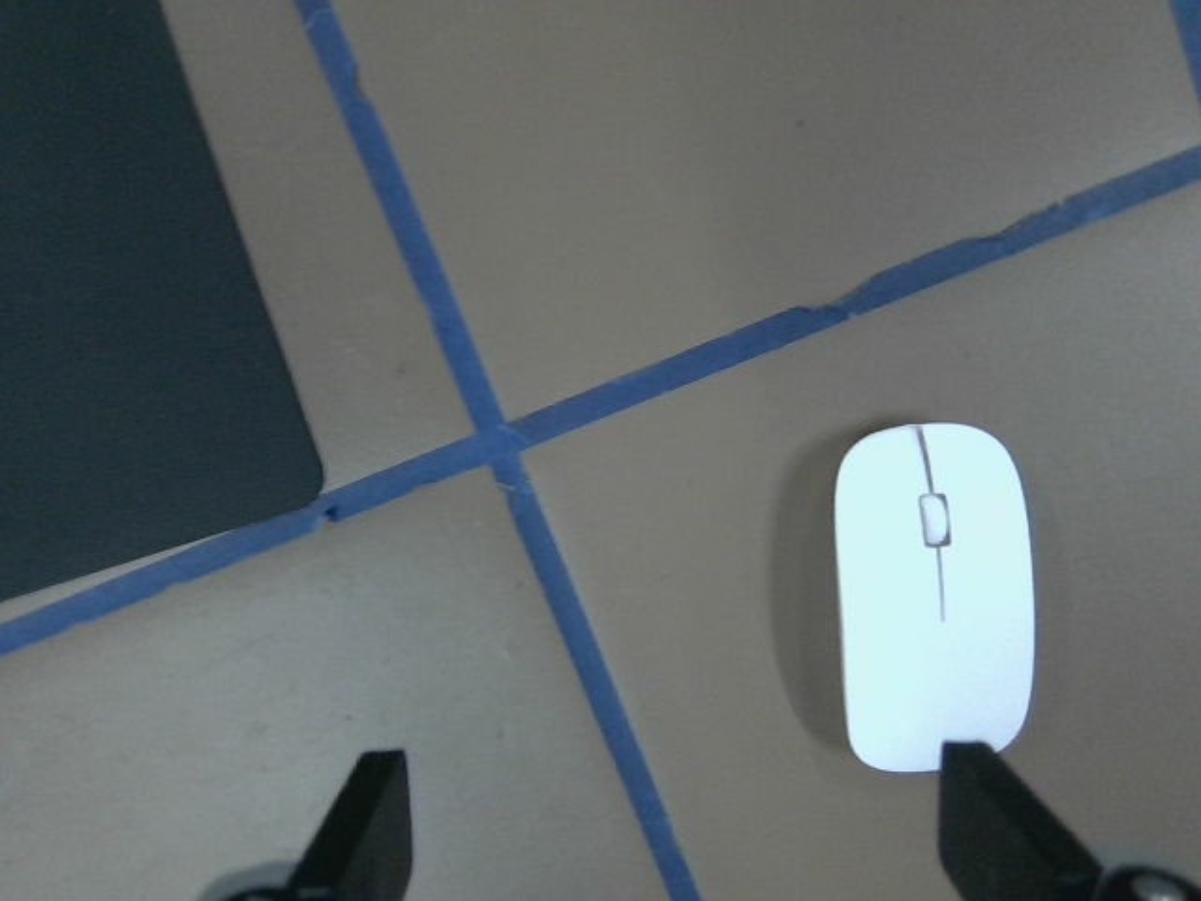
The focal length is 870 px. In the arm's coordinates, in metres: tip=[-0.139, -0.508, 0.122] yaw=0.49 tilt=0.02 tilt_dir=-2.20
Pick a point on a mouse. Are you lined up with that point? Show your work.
Mouse: pixel (933, 594)
Where the gripper would land: (650, 593)
Offset right in the image: about 0.083 m
Offset up in the image: about 0.005 m
Image right, in the arm's axes = (cos(yaw), sin(yaw)) = (cos(0.49), sin(0.49)) = (0.882, 0.471)
Image up, in the arm's axes = (-sin(yaw), cos(yaw)) = (-0.471, 0.882)
Move = offset right * image right + offset up * image up = 0.083 * (0.882, 0.471) + 0.005 * (-0.471, 0.882) = (0.071, 0.044) m
Goal = tip + move = (-0.139, -0.508) + (0.071, 0.044) = (-0.068, -0.464) m
Length of the move = sqrt(0.071^2 + 0.044^2) = 0.084 m
Lined up (within 0.02 m)? 0.084 >= 0.02, so no
